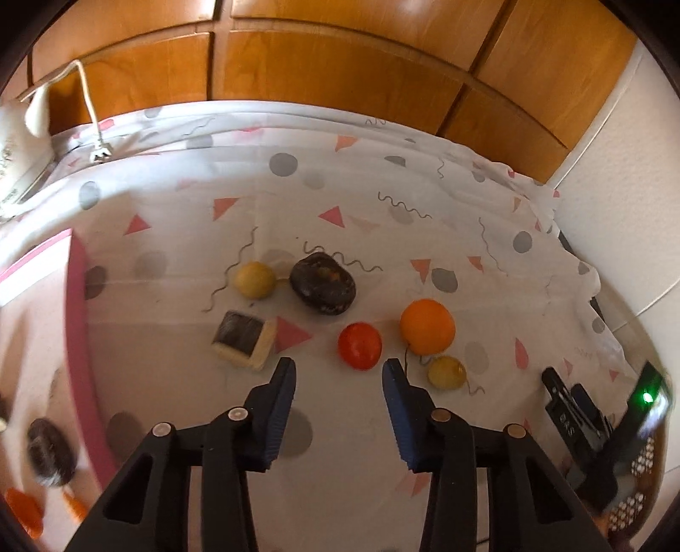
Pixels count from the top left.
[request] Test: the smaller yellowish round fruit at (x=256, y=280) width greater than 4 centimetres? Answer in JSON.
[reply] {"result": false}
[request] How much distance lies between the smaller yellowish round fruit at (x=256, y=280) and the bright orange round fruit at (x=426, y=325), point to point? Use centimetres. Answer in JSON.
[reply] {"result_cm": 11}
